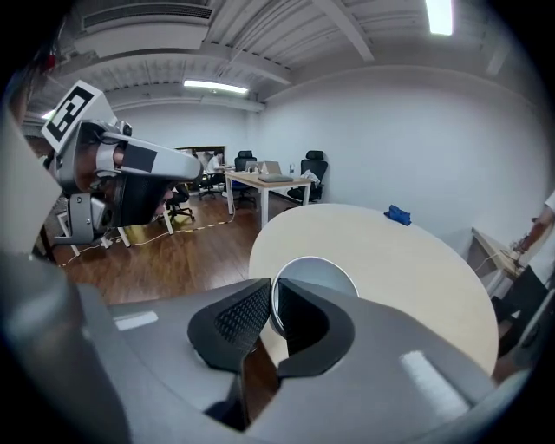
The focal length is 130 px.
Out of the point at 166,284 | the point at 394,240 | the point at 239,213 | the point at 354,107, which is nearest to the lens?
the point at 394,240

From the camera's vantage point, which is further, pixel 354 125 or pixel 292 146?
pixel 292 146

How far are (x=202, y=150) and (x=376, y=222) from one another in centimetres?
345.3

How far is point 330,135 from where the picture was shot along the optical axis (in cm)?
154.9

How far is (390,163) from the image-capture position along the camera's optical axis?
3.611 feet

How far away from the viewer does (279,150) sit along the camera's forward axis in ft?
7.771

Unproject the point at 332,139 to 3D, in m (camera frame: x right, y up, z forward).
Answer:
(0.738, 1.075, 1.547)

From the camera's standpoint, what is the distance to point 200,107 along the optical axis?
2138 millimetres

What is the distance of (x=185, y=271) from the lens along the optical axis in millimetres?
899

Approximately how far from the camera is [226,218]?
5.917ft

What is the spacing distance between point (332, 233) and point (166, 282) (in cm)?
119.8

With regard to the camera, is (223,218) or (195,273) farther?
(223,218)

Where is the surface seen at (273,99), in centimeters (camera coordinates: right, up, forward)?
(-9.9, 239.9, 209.4)

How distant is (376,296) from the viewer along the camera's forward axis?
189mm

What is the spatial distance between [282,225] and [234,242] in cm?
103.5

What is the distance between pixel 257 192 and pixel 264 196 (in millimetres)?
1864

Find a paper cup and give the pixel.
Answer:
[318,271]

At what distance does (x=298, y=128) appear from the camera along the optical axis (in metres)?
1.905
